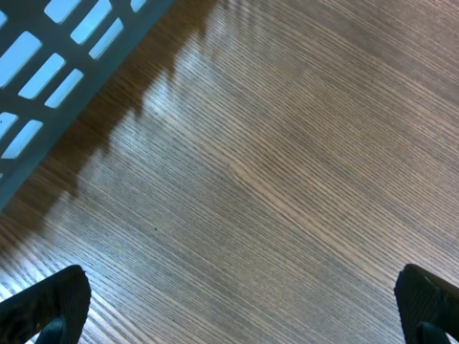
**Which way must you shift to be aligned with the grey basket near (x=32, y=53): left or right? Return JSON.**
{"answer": "left"}

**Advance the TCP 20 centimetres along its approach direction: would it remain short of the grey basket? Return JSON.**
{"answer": false}

